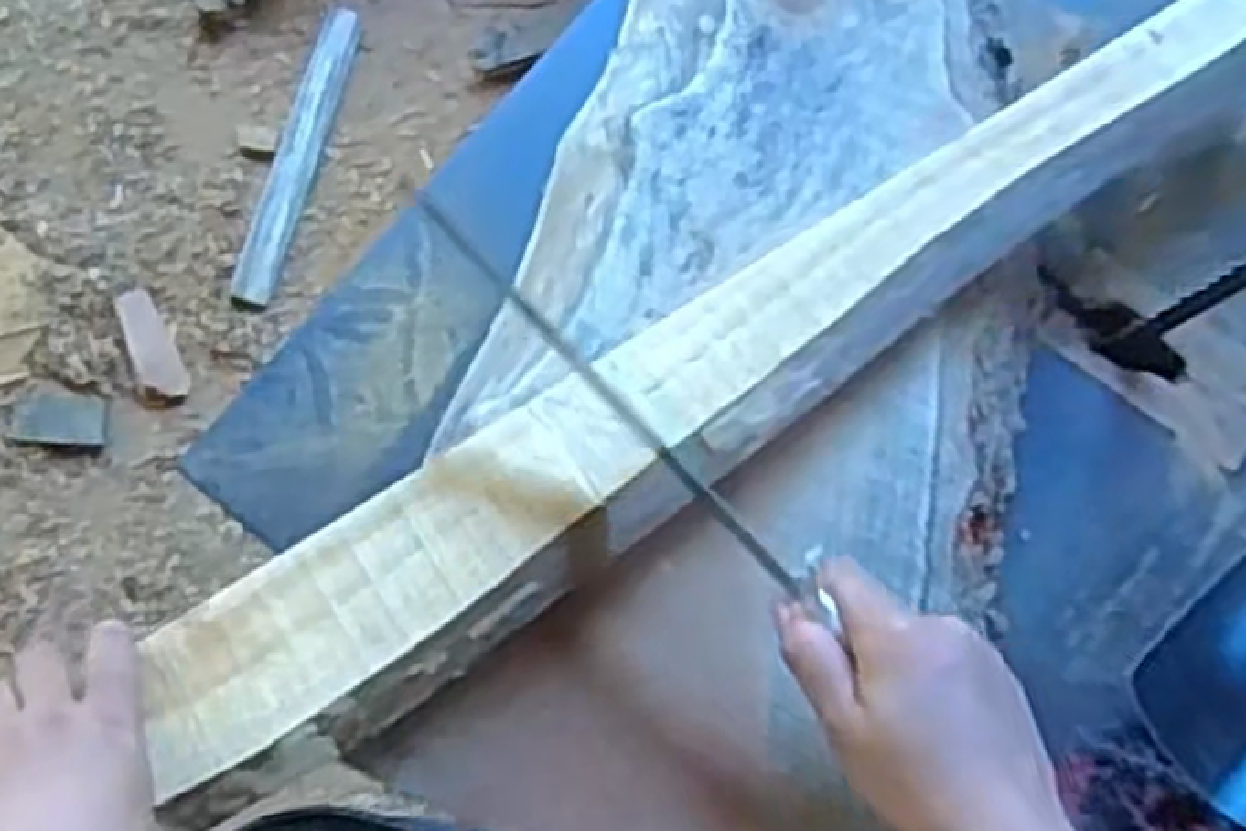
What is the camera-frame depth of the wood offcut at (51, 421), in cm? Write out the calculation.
Edge pixels: (9, 416), (108, 425)
True size across the line of sight ≈ 9.4 cm
Size in pixels = √((108 − 9)² + (425 − 416)²) = 99 px
Focal length ≈ 1400 px
Distance from the camera = focal length × true size ÷ size in pixels = 1400 × 9.4 ÷ 99 = 132.9 cm
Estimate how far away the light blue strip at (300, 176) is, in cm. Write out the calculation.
Edge pixels: (347, 9), (245, 309)
True size across the line of sight ≈ 32.4 cm
Size in pixels = √((347 − 245)² + (309 − 9)²) = 317 px
Distance from the camera = focal length × true size ÷ size in pixels = 1400 × 32.4 ÷ 317 = 143.1 cm
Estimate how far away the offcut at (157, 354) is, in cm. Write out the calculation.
Edge pixels: (127, 290), (172, 405)
True size across the line of sight ≈ 11.9 cm
Size in pixels = √((172 − 127)² + (405 − 290)²) = 123 px
Distance from the camera = focal length × true size ÷ size in pixels = 1400 × 11.9 ÷ 123 = 135.4 cm
